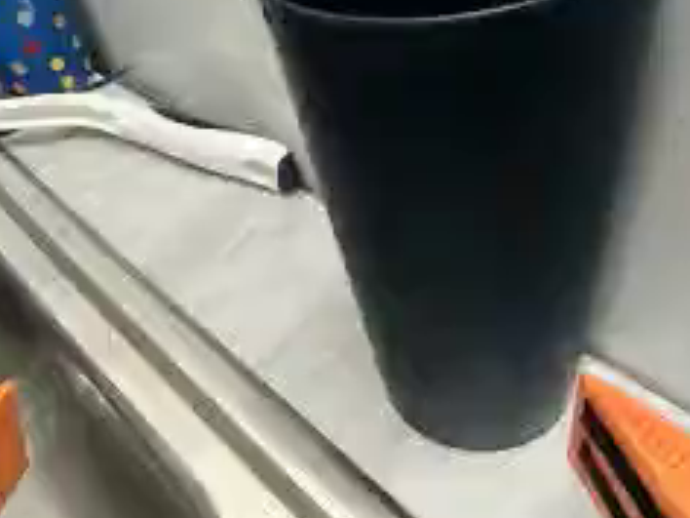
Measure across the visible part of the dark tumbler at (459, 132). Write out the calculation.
Physical size ~ 7.7 cm
Edge pixels: (293, 97), (622, 167)
Size in the image = sqrt((622 - 293)**2 + (167 - 97)**2) = 336 px
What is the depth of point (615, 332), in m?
0.246
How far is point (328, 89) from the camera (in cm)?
14.5
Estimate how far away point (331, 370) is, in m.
0.276
